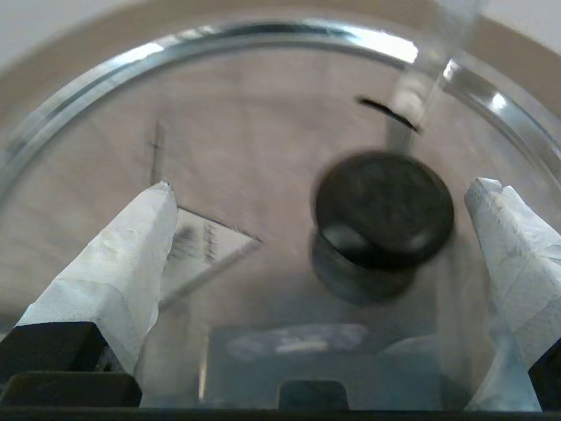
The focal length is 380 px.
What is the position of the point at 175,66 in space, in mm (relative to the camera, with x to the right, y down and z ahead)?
(-51, -70, 185)

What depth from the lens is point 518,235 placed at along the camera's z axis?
0.105m

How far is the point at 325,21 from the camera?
185 millimetres

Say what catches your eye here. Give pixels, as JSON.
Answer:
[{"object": "black knob", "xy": [384, 208]}]

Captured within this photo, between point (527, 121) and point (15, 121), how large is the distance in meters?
0.217

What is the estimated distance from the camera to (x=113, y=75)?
179 mm

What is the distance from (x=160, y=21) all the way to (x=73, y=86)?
54 mm

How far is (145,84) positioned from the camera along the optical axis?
0.595 feet

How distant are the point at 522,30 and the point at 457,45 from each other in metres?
0.037

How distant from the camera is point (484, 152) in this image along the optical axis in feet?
0.520

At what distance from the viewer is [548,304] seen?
0.293 feet

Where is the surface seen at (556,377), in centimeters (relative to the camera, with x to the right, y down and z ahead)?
(6.3, 3.8, 8.4)

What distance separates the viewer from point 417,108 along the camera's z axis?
0.553 ft

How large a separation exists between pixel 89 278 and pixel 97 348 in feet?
0.059

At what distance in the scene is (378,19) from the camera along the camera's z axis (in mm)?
186
